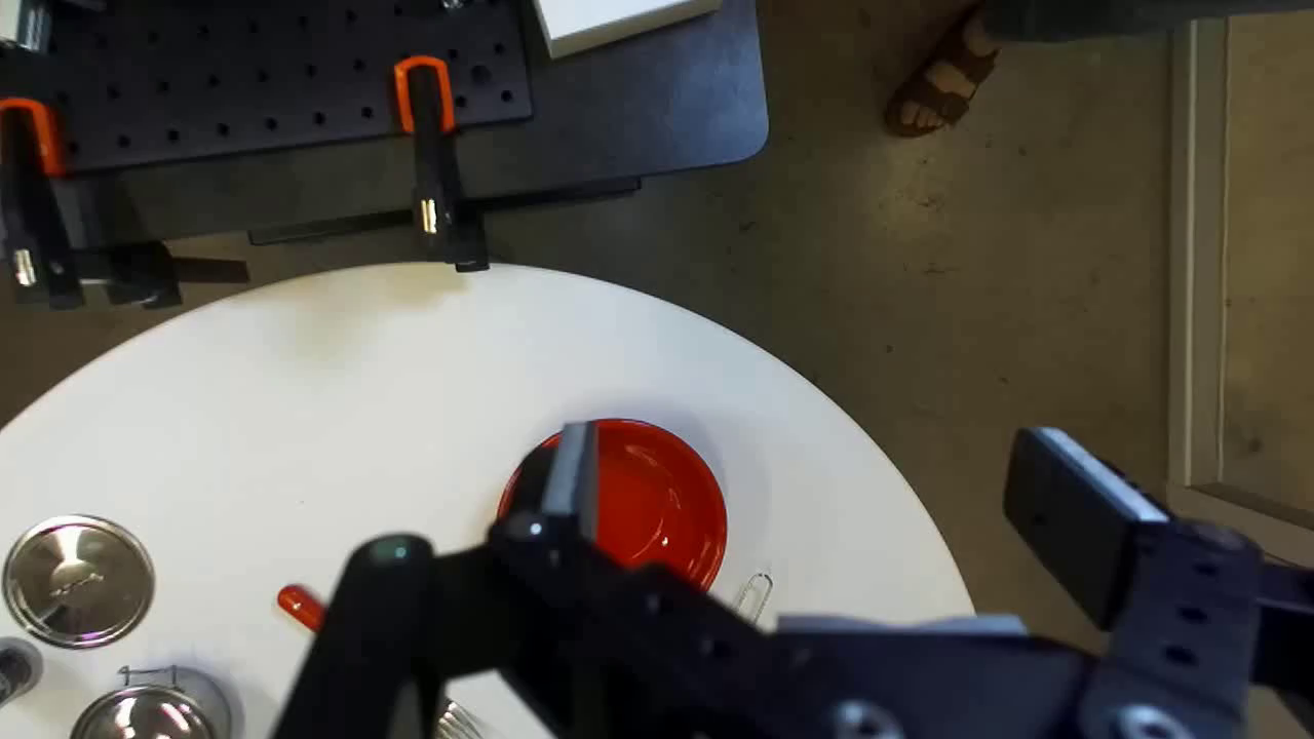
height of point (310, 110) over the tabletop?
It's 12.3 centimetres up.
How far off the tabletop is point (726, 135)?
Its height is 11.7 centimetres.
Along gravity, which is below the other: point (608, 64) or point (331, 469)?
Point (331, 469) is lower.
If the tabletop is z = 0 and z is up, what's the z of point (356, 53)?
It's 12.1 centimetres up.
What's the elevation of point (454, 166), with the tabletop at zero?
It's 12.5 centimetres up.
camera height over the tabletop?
The camera is at 56.6 centimetres.
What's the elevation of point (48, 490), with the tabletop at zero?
Its height is 0.0 centimetres.
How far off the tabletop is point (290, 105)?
It's 12.3 centimetres up.
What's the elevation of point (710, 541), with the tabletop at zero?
It's 5.7 centimetres up.
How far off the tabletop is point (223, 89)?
Its height is 12.1 centimetres.
